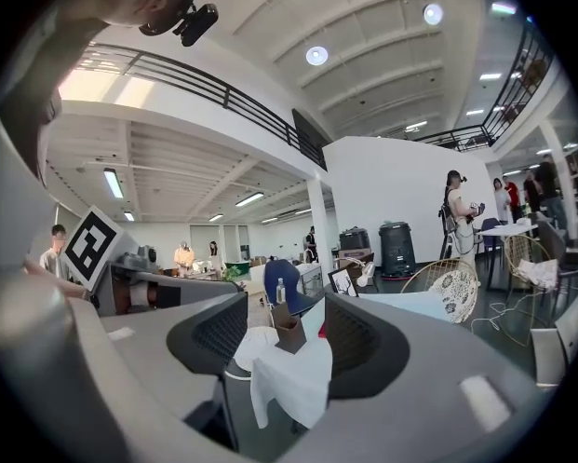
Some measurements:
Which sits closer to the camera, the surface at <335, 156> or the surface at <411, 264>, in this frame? the surface at <411, 264>
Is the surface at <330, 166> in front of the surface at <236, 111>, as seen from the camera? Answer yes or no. no
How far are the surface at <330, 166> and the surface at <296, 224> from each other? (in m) 3.00 metres
